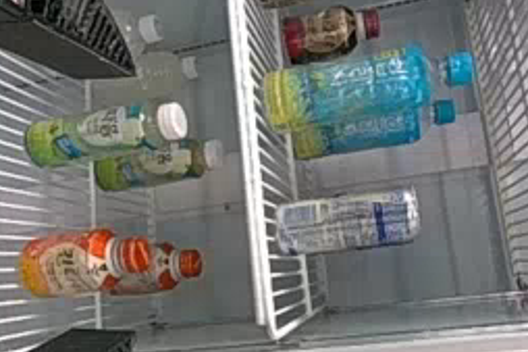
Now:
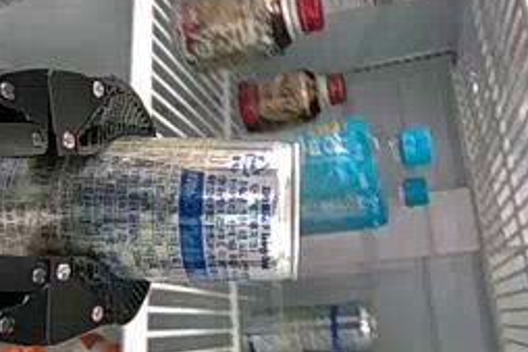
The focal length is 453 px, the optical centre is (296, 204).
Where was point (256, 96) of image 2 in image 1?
[302, 31]
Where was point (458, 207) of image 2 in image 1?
[470, 129]
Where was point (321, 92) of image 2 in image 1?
[358, 27]
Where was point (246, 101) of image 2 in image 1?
[292, 34]
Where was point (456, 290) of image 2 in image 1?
[467, 199]
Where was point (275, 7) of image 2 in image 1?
out of view
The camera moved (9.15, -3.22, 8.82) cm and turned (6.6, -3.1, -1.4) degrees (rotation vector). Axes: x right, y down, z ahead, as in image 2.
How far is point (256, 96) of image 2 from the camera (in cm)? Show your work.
Same point in image 1: (302, 31)
Lens distortion: small
Without the rotation = (302, 31) rotated by (-6.6, 3.1, 1.4) degrees = (329, 89)
Parallax in x = 329 - 256 = 73 px
Pixels from centre = 329 - 296 = 33 px
Depth = (focal length * move right - pixels from centre * move ahead) / parallax = (453 * 9.15 - 33 * 8.82) / 73 = (4144.95 - 291.06) / 73 = 3853.89 / 73 = 52.8 cm
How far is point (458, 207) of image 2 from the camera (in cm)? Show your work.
Same point in image 1: (470, 129)
Lens distortion: small
Without the rotation = (470, 129) rotated by (-6.6, 3.1, 1.4) degrees = (498, 185)
Parallax in x = 498 - 458 = 40 px
Pixels from centre = 498 - 296 = 202 px
Depth = (focal length * move right - pixels from centre * move ahead) / parallax = (453 * 9.15 - 202 * 8.82) / 40 = (4144.95 - 1781.64) / 40 = 2363.31 / 40 = 59.1 cm
